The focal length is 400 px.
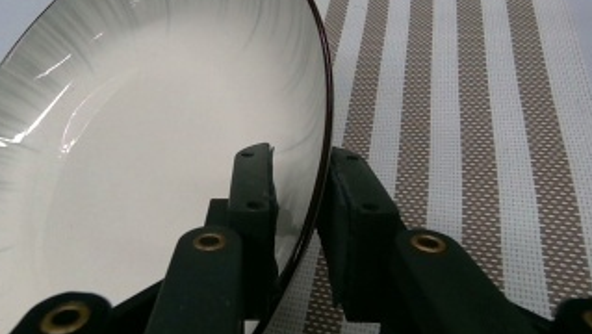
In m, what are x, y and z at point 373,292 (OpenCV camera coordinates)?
(0.014, 0.023, 0.075)

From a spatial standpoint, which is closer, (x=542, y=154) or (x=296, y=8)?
(x=296, y=8)

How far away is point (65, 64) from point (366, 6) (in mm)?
157

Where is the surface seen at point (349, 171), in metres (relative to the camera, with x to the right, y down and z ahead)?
(0.011, 0.001, 0.089)

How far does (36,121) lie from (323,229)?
0.15 metres

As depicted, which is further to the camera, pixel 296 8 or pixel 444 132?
pixel 444 132

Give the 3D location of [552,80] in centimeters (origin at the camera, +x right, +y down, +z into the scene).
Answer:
(10.3, -3.5, 17.1)

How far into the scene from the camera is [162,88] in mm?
160

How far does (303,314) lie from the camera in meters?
0.13

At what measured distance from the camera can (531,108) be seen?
16.4 centimetres

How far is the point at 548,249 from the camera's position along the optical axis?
129mm

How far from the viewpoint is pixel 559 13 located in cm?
19.4

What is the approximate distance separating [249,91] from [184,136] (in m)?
0.04

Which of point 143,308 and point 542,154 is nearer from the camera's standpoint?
point 143,308

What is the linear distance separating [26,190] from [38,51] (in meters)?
0.06

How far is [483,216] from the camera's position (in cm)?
13.9

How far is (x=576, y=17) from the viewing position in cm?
19.1

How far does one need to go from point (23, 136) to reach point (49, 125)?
0.040 feet

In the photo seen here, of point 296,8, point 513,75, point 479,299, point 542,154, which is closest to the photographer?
point 479,299

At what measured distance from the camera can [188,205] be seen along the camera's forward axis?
14.0 cm

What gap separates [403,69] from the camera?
18.9cm

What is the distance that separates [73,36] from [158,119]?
5.6 centimetres

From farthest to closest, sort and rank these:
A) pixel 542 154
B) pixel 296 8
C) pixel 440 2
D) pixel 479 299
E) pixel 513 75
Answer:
pixel 440 2 > pixel 513 75 > pixel 542 154 > pixel 296 8 > pixel 479 299
